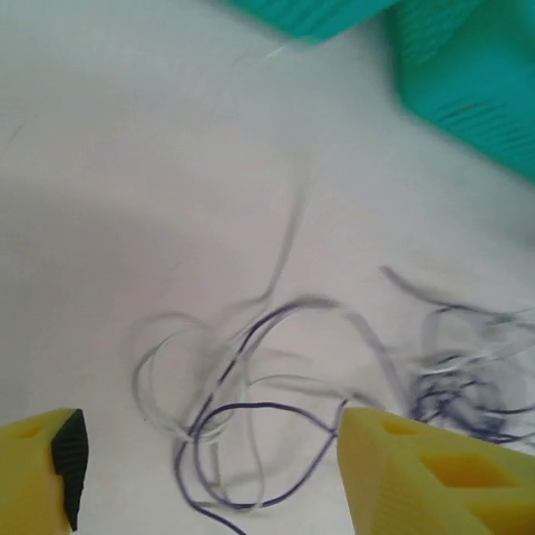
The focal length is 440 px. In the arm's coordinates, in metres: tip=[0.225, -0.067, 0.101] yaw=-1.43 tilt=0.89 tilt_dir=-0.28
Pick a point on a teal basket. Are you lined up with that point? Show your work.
Teal basket: pixel (477, 60)
Going straight down, the gripper lands at: (107, 427)
Offset right in the image ≈ 0.184 m
Offset up in the image ≈ 0.197 m
Image right, in the arm's axes = (cos(yaw), sin(yaw)) = (cos(-1.43), sin(-1.43)) = (0.140, -0.990)
Image up, in the arm's axes = (-sin(yaw), cos(yaw)) = (0.990, 0.140)
Move = offset right × image right + offset up × image up = 0.184 × (0.140, -0.990) + 0.197 × (0.990, 0.140) = (0.221, -0.155) m
Goal = tip + move = (0.225, -0.067) + (0.221, -0.155) = (0.446, -0.222) m
Length of the move = √(0.221² + (-0.155)²) = 0.270 m
Lined up (within 0.02 m)? 0.270 ≥ 0.02, so no
